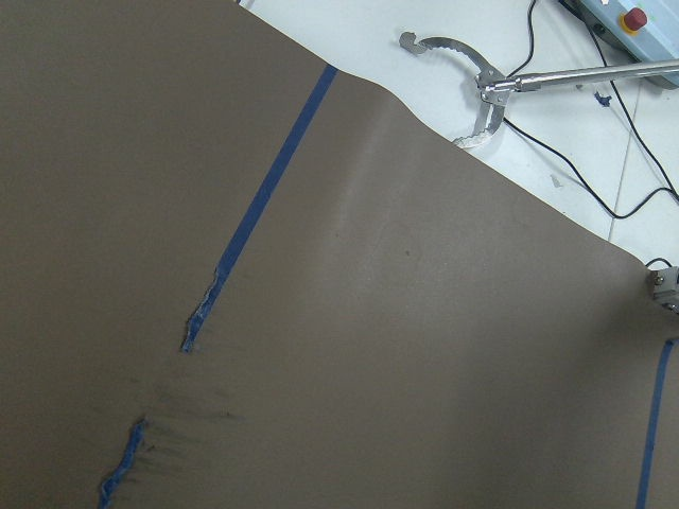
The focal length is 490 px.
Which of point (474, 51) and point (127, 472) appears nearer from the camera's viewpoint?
point (127, 472)

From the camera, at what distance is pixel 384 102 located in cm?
42.0

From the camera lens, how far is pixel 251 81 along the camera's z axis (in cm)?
38.1

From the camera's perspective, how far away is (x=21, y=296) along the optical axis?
293 millimetres

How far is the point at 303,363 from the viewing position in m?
0.343

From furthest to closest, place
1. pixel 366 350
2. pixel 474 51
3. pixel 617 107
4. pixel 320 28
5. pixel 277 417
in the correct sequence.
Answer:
1. pixel 617 107
2. pixel 474 51
3. pixel 320 28
4. pixel 366 350
5. pixel 277 417

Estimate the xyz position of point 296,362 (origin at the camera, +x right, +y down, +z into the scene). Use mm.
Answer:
(-30, 73, 342)

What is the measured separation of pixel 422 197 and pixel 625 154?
0.431 m

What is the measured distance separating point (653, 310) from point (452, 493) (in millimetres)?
276

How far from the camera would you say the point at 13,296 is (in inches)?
11.46

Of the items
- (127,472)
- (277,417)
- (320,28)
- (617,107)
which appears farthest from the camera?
(617,107)

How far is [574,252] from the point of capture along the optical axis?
17.99 inches

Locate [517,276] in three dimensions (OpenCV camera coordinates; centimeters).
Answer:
(15.3, 1.6, 42.7)

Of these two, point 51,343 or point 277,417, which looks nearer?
point 51,343

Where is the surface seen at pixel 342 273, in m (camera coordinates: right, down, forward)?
(0.002, 0.012, 0.370)

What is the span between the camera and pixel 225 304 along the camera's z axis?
0.333m

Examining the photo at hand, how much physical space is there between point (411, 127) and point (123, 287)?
263mm

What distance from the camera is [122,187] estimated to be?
0.328 m

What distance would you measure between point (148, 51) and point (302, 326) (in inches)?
8.98

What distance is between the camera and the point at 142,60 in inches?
13.93

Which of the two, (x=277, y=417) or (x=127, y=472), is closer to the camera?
(x=127, y=472)

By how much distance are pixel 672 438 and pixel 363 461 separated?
30.5 cm

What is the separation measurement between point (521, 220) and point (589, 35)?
1.426 ft
